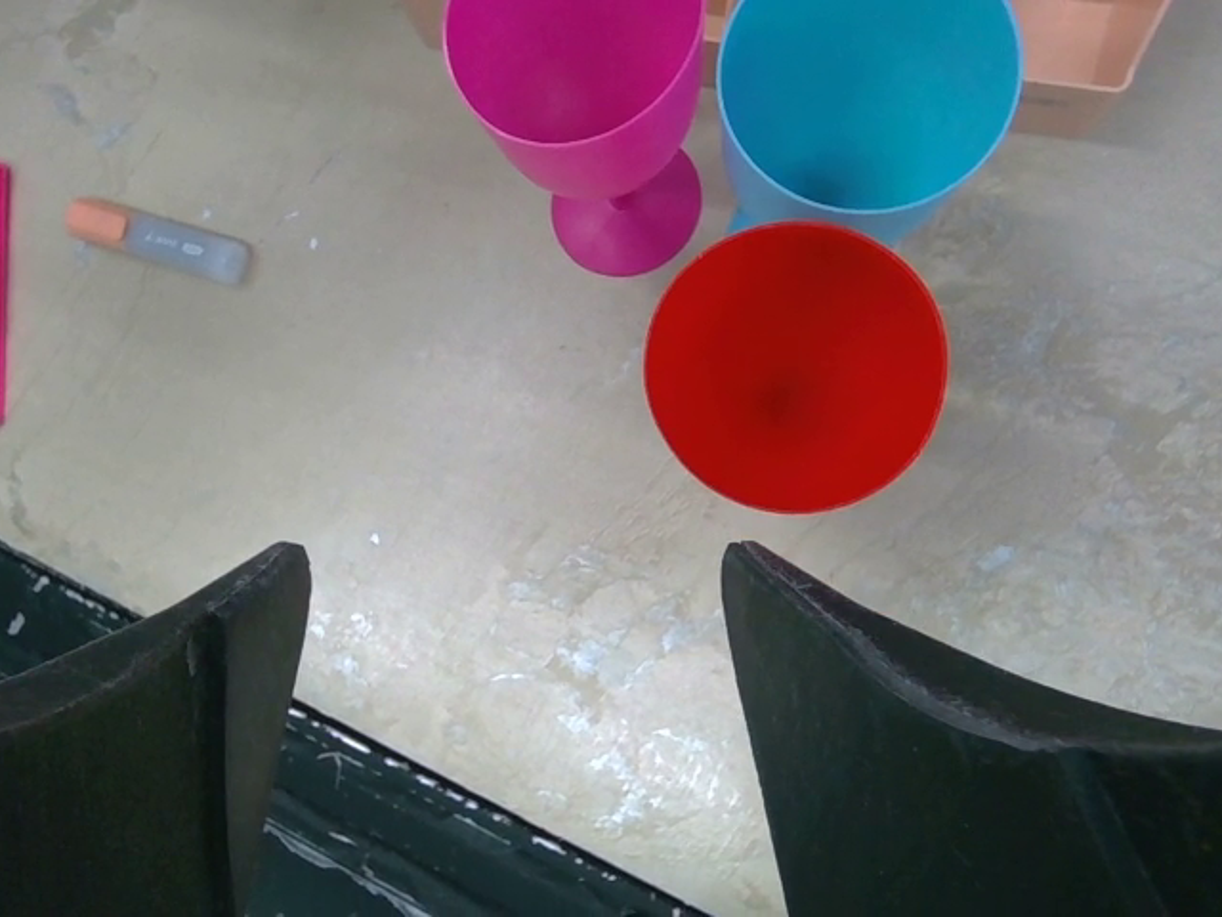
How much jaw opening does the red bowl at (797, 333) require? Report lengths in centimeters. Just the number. 8.3
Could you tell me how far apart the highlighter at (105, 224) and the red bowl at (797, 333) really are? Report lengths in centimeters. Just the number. 39.2
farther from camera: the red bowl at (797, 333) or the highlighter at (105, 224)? highlighter
